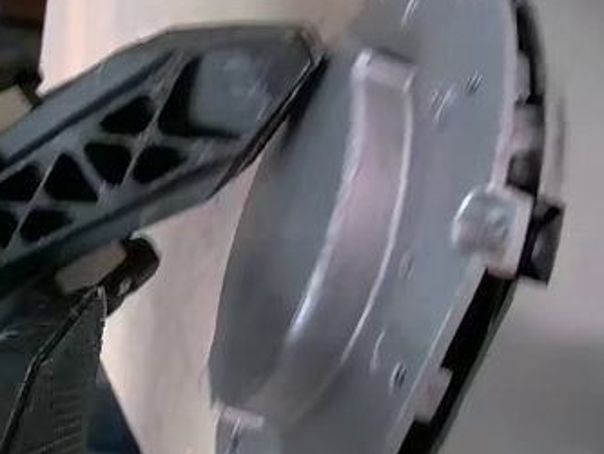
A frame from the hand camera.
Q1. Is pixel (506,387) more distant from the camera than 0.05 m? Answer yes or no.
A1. yes

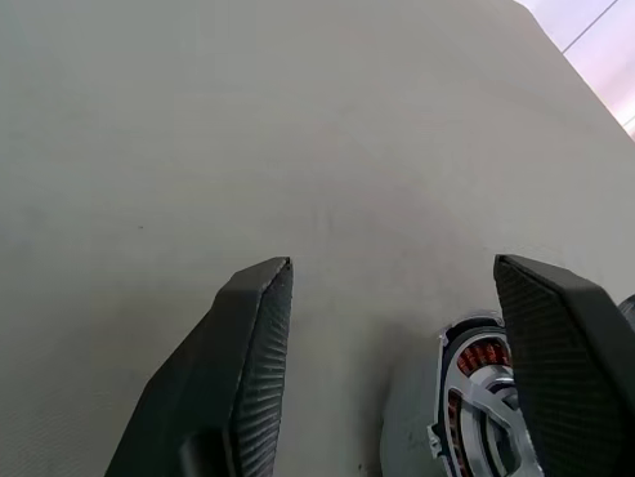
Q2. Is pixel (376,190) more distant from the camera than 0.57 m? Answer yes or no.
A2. no

